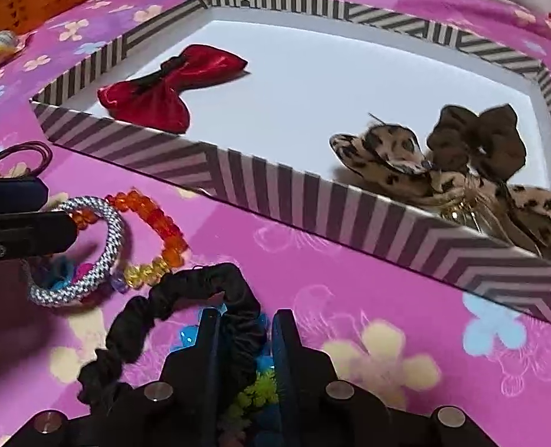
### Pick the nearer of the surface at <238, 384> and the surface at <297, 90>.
the surface at <238, 384>

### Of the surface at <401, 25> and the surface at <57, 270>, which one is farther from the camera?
the surface at <401, 25>

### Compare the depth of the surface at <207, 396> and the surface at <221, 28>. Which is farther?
the surface at <221, 28>

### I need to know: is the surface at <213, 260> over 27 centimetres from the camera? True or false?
false

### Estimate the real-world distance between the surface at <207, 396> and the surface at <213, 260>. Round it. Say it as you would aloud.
nine centimetres

